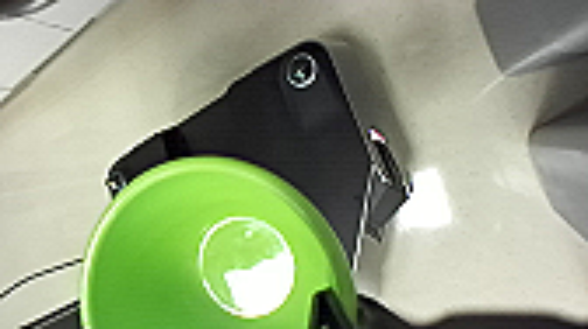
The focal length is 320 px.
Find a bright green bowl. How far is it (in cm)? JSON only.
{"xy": [215, 253], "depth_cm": 18.3}
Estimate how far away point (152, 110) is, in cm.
106.6
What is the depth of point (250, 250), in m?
0.179
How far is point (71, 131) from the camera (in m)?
1.259
